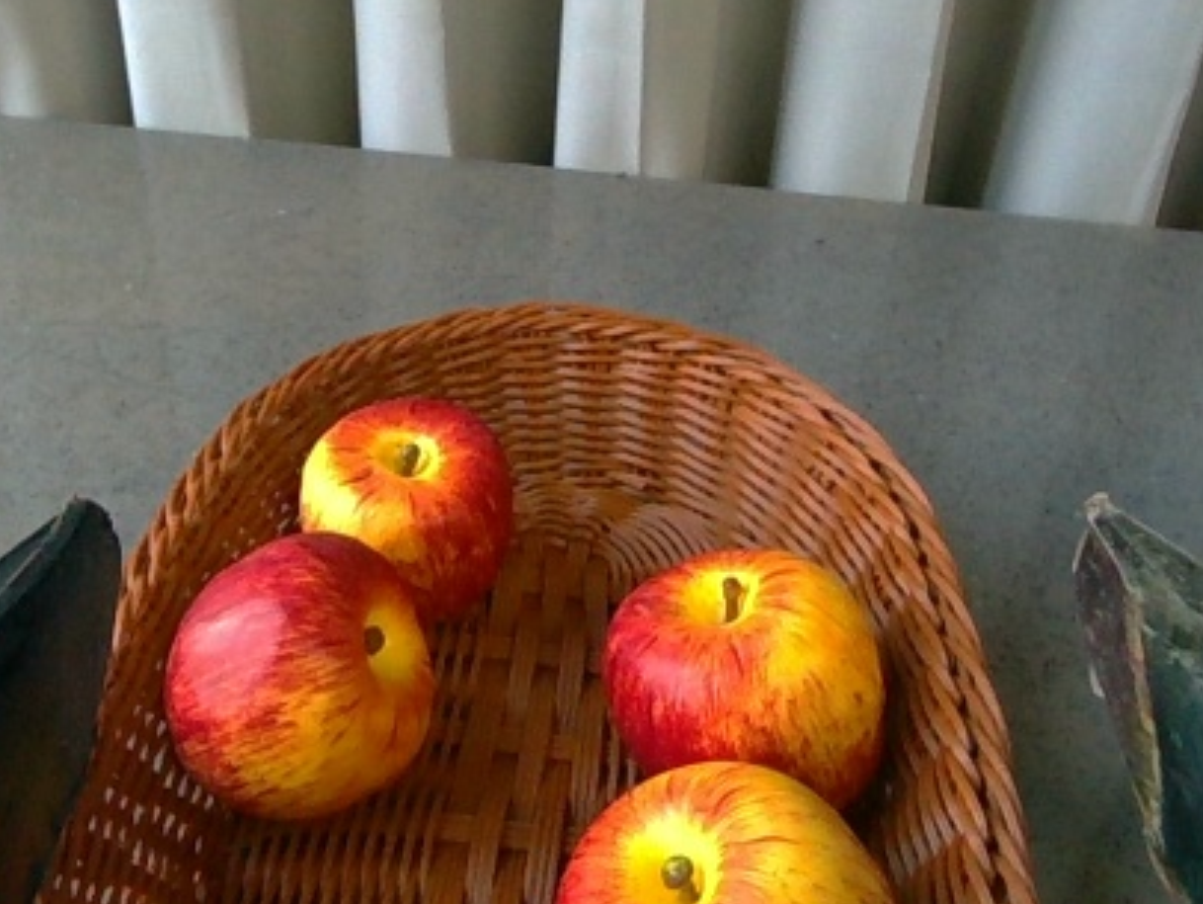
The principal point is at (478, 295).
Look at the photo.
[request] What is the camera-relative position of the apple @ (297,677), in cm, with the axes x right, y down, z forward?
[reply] (-4.4, 9.5, 29.0)
